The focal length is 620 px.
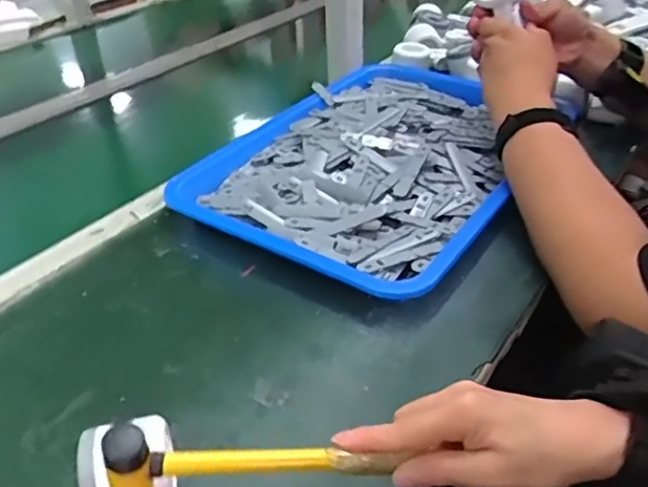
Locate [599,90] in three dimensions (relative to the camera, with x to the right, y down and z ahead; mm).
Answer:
(360, -200, 814)

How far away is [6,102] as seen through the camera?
1.324 metres

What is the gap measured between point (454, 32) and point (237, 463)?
0.919 meters

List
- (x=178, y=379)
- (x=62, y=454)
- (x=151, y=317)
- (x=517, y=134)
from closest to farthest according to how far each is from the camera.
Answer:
(x=62, y=454) < (x=178, y=379) < (x=151, y=317) < (x=517, y=134)

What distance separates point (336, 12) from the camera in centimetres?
93.8

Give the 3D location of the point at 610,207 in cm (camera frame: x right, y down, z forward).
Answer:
(26.0, -3.3, 56.4)

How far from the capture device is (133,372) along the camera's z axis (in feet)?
1.711

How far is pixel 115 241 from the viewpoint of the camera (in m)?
0.654

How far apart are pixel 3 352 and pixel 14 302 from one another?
0.216 ft

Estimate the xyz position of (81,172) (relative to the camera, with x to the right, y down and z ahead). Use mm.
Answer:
(-502, -146, 1286)

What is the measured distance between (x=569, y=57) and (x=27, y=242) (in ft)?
3.375

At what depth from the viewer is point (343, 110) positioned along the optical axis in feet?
2.638

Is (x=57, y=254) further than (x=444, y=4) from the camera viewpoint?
No

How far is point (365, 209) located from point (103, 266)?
0.271 metres

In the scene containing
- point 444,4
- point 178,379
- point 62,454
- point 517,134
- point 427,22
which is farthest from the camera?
point 444,4

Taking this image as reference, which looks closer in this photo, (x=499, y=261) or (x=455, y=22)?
(x=499, y=261)

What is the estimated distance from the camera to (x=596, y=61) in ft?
2.585

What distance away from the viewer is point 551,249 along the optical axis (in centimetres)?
59.0

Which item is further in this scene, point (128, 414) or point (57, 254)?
point (57, 254)

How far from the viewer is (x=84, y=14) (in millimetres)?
1321

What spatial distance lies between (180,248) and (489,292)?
31.6cm

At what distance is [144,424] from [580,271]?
0.390m

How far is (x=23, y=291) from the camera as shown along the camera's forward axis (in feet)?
1.981
